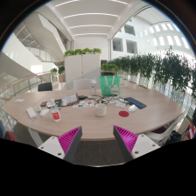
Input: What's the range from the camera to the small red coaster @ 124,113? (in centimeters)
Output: The small red coaster @ 124,113 sits about 60 centimeters away.
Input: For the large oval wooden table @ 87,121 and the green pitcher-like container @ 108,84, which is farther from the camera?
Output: It's the green pitcher-like container.
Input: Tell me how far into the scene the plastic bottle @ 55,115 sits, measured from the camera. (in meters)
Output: 0.47 meters.
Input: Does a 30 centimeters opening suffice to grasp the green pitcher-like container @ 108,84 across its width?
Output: Yes
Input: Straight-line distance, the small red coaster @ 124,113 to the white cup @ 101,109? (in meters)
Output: Best guess: 0.21 meters.
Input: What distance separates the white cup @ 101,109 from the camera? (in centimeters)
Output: Around 55 centimeters.
